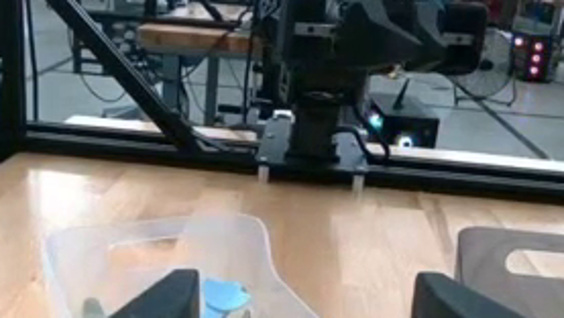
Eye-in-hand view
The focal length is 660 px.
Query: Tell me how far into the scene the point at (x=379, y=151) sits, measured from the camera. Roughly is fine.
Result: 32 in.
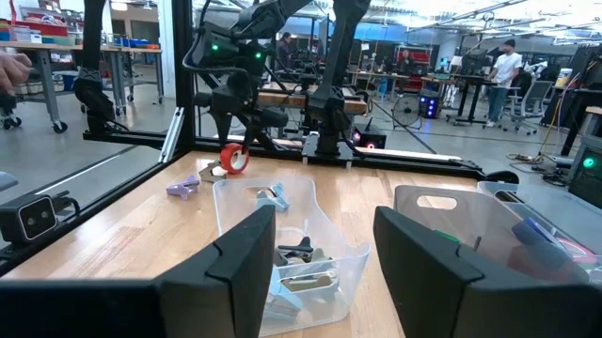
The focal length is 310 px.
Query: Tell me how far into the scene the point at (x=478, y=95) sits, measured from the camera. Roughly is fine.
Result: 180 in.
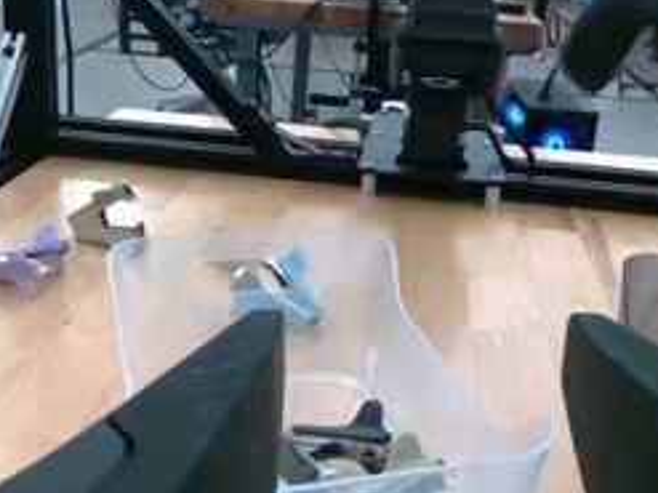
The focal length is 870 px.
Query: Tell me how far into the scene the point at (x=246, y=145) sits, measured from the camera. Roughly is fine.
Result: 31 in.
